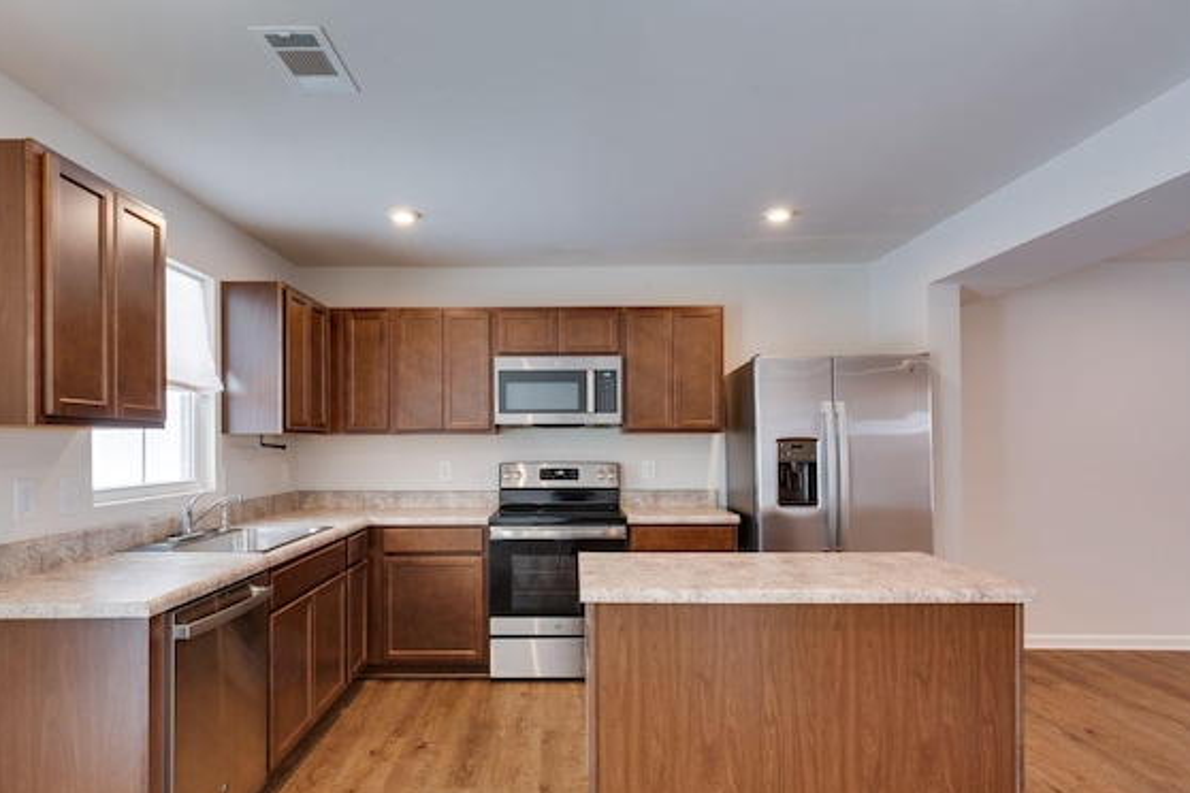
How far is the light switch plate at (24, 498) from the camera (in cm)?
194.6
